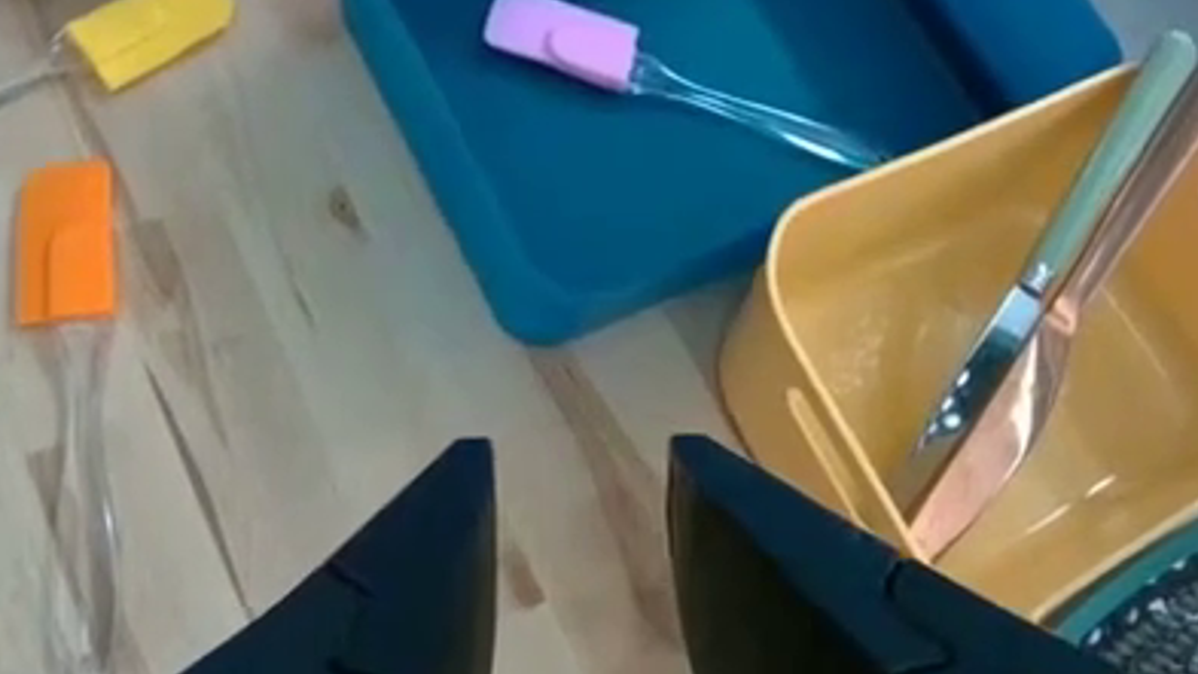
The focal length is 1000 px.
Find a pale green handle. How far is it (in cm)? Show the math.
Location: (1169, 62)
Edges: (1034, 289), (1186, 35)
Size in pixels = √((1186 - 1034)² + (289 - 35)²) = 296 px
Actual size ≈ 10.2 cm
Depth = focal length × actual size / size in pixels = 1000 × 10.2 / 296 = 34.5 cm
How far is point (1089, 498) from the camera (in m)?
0.362
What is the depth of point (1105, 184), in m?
0.335
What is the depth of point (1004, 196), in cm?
38.8
